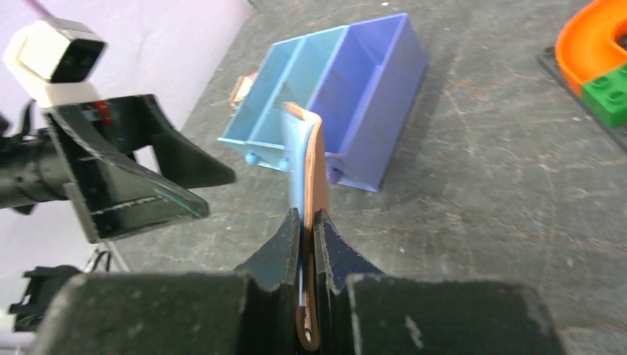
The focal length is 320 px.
| depth reading for the spot at (572, 316) | 20 cm |
| measured distance the spot at (567, 67) to the spot at (483, 219) | 13 cm |
| depth excess of the spot at (484, 166) over the spot at (117, 200) | 4 cm |
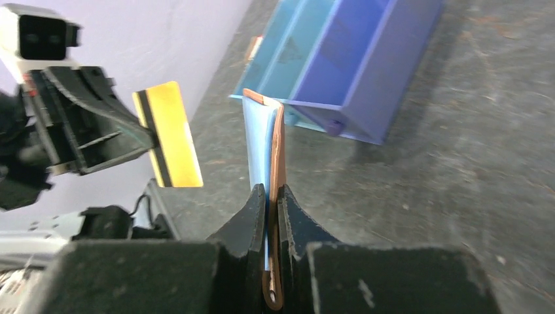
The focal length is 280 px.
| depth reading for the spot at (485, 152) | 21 cm |
| measured distance the spot at (142, 233) to the spot at (148, 122) | 37 cm |
| depth excess of the spot at (302, 123) over the spot at (427, 167) | 12 cm |
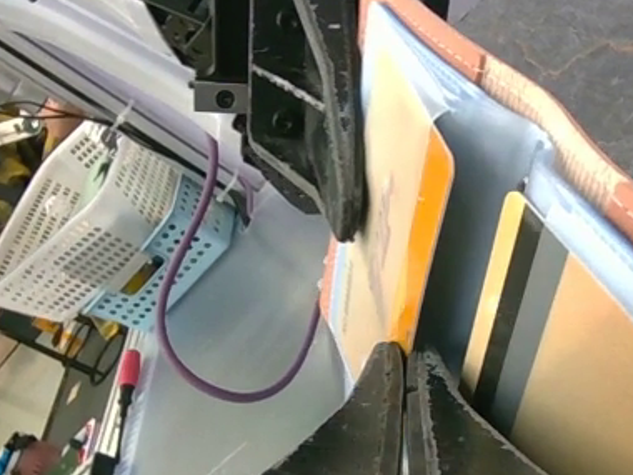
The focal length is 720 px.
| depth reading for the spot at (568, 329) | 10 cm |
| measured distance the spot at (480, 437) to the spot at (242, 42) | 18 cm |
| depth excess of the spot at (100, 90) over the spot at (242, 42) | 59 cm |
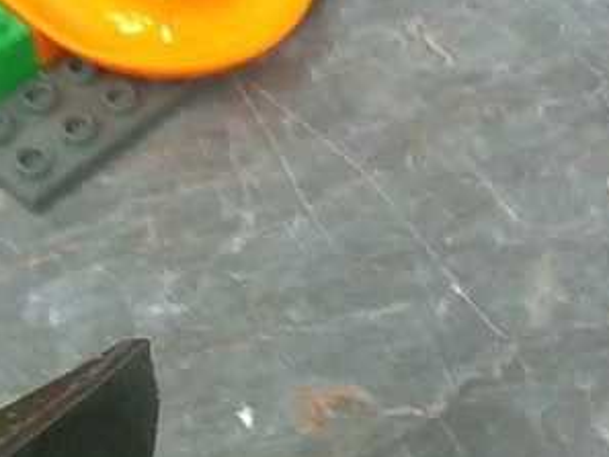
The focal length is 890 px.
| depth reading for the spot at (60, 394) | 12 cm |
| measured distance the spot at (60, 394) to the spot at (193, 167) | 16 cm |
| depth excess of the spot at (265, 62) over the spot at (263, 275) | 4 cm |
